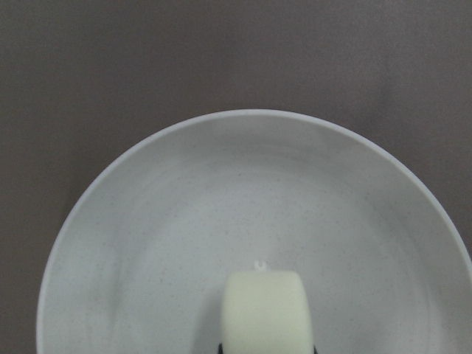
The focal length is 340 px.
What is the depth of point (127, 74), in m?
0.194
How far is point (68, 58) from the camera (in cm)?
19.7
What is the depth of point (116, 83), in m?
0.194
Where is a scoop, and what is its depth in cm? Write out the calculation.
Pixel: (266, 318)
Edges: (222, 312), (309, 312)
Size in the image = 309 - 222 = 87 px
Physical size ~ 3.2 cm
Distance from the camera = focal length * physical size / size in the image = 340 * 3.2 / 87 = 12.5 cm
